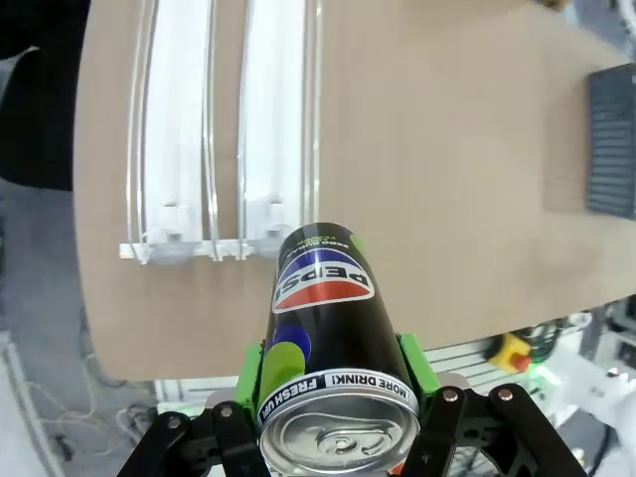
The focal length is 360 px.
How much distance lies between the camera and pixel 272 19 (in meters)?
0.375

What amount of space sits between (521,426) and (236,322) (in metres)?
0.395

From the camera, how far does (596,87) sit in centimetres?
49.6

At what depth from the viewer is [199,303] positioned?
42.1cm

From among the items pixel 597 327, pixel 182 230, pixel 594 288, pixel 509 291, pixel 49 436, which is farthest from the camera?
pixel 597 327

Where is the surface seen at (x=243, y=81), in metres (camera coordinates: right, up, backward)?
(-0.086, 0.188, -0.384)

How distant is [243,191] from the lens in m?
0.406

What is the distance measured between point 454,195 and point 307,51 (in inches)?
10.89

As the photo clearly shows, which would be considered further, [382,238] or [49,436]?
[49,436]

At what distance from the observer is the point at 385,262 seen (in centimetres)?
47.2

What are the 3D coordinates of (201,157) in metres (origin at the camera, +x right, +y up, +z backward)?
(-0.132, 0.098, -0.388)

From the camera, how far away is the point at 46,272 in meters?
1.127

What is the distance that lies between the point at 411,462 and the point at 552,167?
61.5cm

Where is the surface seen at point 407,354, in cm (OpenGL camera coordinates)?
(3.2, -3.9, -12.0)

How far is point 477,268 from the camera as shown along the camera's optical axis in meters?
0.514

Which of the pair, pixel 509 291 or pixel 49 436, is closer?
pixel 509 291

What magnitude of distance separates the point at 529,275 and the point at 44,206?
60.03 inches

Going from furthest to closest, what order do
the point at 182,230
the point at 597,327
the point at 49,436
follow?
1. the point at 597,327
2. the point at 49,436
3. the point at 182,230

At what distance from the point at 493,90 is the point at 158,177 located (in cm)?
47.9

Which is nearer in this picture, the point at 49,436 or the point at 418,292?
the point at 418,292

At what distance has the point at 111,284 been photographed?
39.0 centimetres

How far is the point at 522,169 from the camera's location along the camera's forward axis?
50.3cm

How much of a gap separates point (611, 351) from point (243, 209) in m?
2.898
